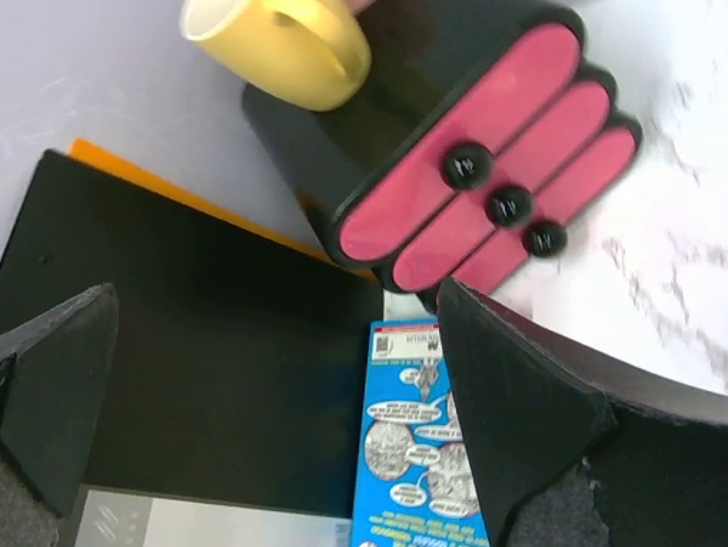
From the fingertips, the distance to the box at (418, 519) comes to 322 mm.
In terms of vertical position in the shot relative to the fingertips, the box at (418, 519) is further down.
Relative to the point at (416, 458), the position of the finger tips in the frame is higher.
